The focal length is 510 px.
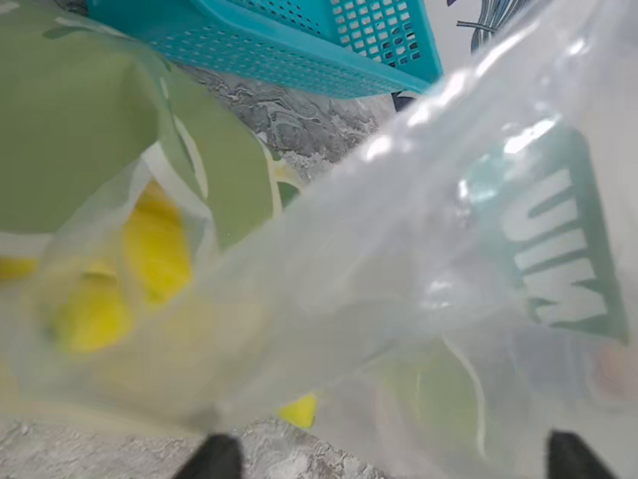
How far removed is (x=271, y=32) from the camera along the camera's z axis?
0.860ft

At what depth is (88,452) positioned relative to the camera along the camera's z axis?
26.1 cm

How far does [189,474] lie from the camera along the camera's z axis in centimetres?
9.1

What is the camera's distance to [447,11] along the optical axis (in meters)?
0.675

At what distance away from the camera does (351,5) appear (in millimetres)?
529

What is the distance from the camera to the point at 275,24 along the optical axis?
26.7cm

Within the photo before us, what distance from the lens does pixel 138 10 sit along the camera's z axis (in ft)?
0.880
